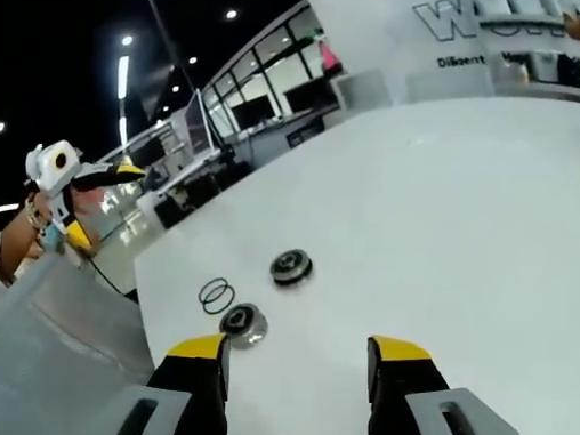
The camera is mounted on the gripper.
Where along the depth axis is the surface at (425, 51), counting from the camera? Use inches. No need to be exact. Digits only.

65

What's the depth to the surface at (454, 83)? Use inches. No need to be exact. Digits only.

32

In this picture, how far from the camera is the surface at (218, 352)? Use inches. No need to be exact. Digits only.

3

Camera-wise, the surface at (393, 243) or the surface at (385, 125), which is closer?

surface at (393, 243)

